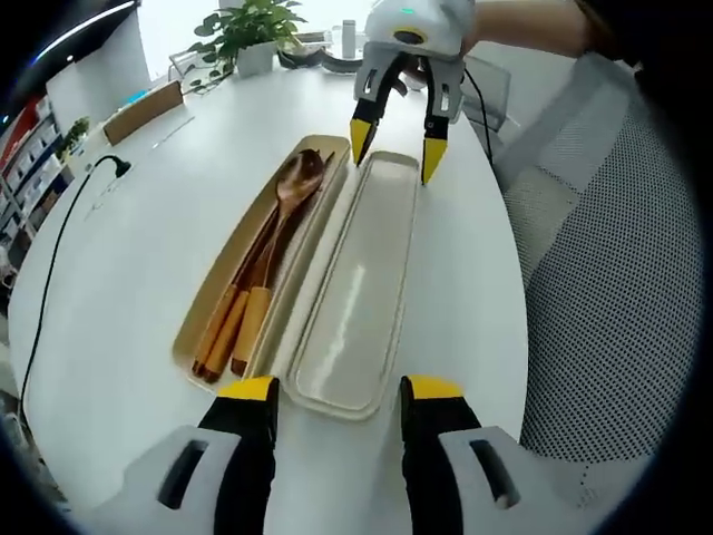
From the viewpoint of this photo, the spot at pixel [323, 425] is 0.108 meters away.
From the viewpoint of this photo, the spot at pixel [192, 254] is 0.164 meters away.
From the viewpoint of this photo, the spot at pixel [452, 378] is 0.122 meters away.
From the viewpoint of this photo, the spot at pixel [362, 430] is 0.107 meters away.
